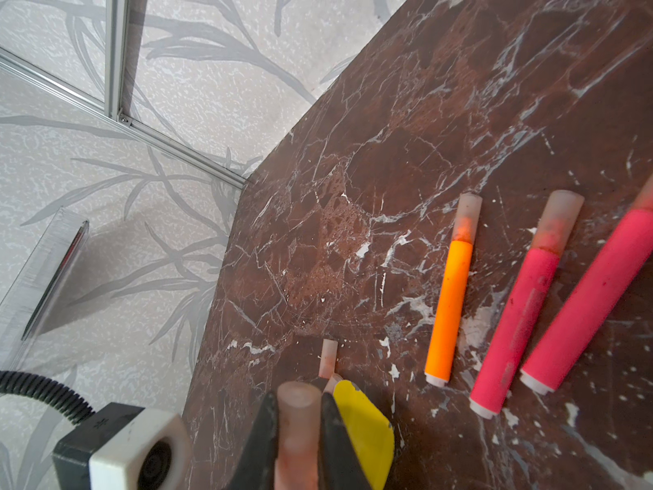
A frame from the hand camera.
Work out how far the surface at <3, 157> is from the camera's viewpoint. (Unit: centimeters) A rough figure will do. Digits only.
54
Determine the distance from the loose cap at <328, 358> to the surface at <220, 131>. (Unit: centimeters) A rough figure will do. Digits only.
67
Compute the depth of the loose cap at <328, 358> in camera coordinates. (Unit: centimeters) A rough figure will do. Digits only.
29
